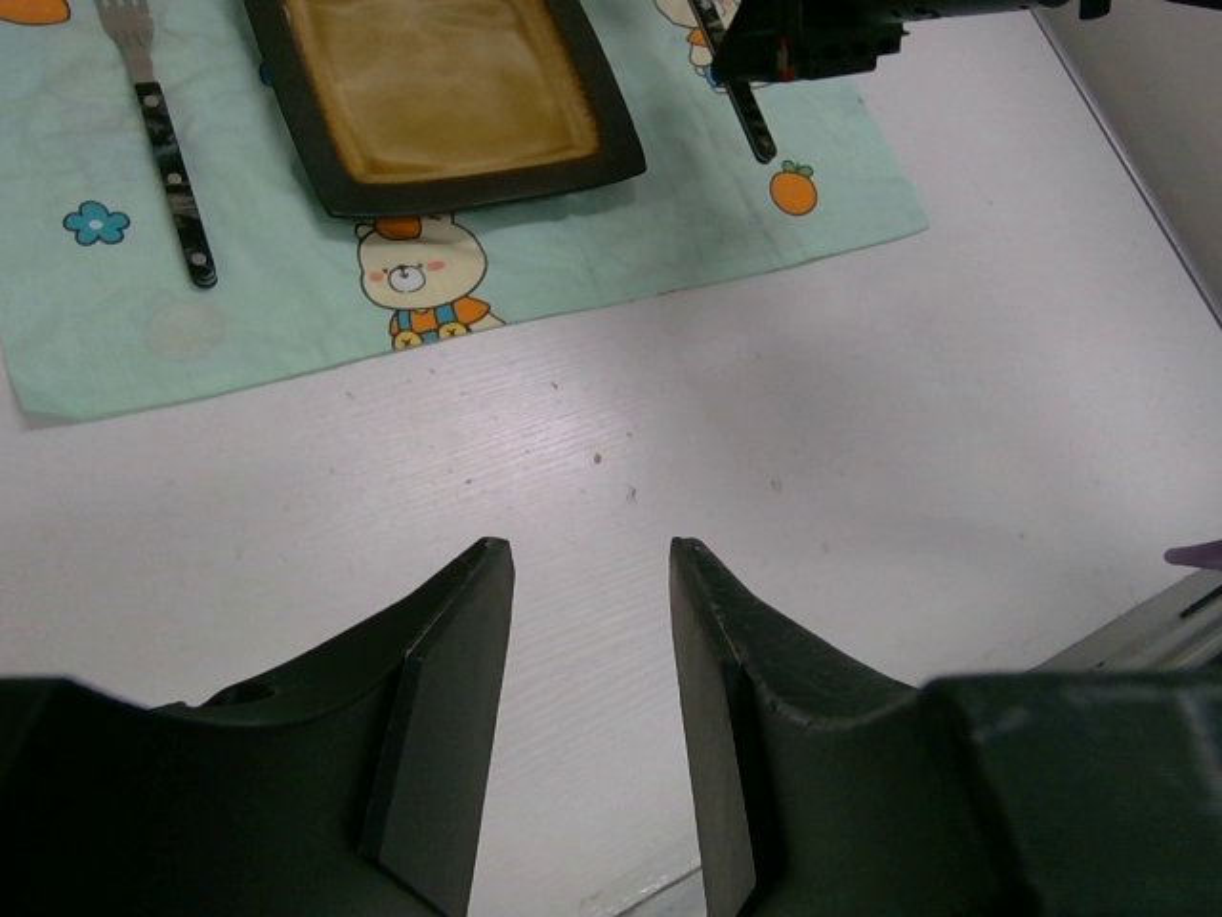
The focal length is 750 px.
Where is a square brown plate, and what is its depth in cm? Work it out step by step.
Pixel: (426, 106)
Opposite edges: (281, 108), (625, 108)
Span in the image = 625 - 281 = 344 px
True span ≈ 19.7 cm
Distance = focal length · true span / span in the image = 750 · 19.7 / 344 = 43.0 cm
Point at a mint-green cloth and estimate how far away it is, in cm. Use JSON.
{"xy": [107, 333], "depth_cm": 34.5}
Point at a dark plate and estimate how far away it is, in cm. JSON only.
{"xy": [354, 199], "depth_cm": 38.5}
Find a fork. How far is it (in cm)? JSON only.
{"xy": [138, 48], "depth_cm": 39.1}
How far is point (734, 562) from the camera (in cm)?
41.1
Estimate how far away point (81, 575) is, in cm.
31.3
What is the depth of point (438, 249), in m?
0.41
